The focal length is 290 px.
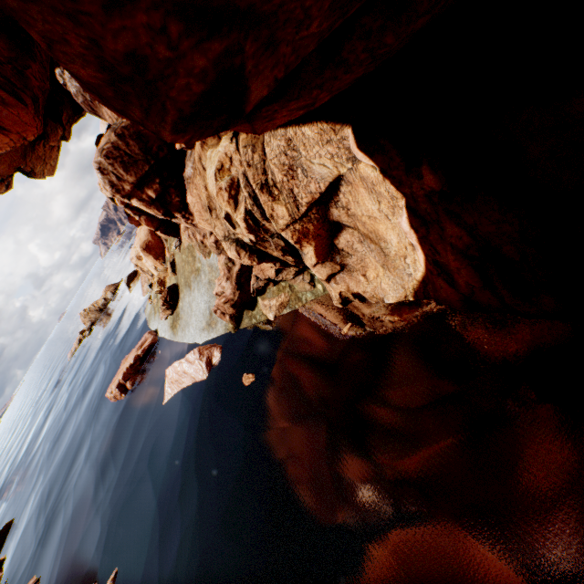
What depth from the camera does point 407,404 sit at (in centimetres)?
488

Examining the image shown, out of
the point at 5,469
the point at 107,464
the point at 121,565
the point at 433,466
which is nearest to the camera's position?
the point at 433,466

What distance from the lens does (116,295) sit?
4362 cm

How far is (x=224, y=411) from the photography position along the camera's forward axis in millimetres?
8688

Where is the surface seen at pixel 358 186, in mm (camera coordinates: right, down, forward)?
(1159, -1847, 5117)

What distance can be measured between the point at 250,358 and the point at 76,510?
13.4 m

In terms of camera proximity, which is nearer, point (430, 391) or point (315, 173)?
point (430, 391)

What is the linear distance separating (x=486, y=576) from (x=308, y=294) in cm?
608

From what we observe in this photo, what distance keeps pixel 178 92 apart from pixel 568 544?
5495 millimetres

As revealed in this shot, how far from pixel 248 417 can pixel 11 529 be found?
2937cm

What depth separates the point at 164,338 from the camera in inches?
647

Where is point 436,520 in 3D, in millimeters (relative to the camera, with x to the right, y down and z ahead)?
(1919, 3033, 3875)

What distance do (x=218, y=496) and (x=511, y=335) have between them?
7.26 m

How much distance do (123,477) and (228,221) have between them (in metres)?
11.9

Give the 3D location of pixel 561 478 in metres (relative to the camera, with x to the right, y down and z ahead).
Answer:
(3.00, 2.07, 3.25)

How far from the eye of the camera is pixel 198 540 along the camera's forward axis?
696 centimetres

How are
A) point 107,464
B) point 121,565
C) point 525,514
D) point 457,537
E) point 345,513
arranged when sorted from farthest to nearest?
point 107,464, point 121,565, point 345,513, point 457,537, point 525,514

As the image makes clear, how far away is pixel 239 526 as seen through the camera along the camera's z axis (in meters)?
6.27

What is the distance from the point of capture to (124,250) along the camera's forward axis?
78.6 meters

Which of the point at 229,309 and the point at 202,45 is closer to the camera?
the point at 202,45

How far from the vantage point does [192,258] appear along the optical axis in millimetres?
13031

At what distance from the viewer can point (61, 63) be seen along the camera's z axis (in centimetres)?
200

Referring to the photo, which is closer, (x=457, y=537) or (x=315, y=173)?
(x=457, y=537)
